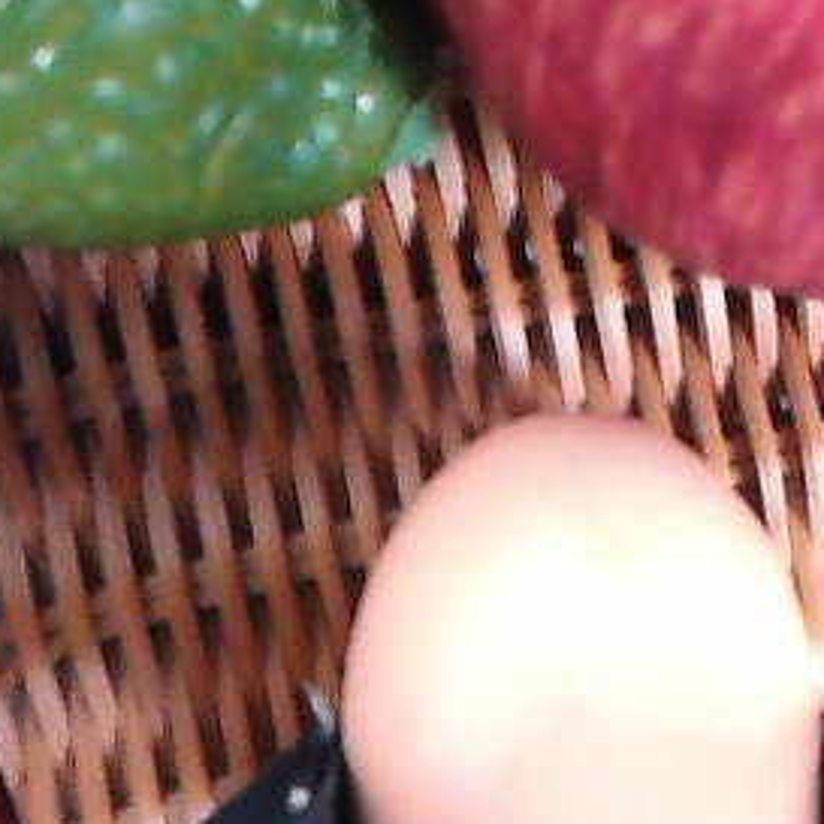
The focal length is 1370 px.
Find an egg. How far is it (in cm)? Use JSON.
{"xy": [584, 701], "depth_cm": 10.7}
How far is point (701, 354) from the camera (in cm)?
14.3
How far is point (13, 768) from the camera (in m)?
0.143
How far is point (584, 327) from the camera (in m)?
0.144
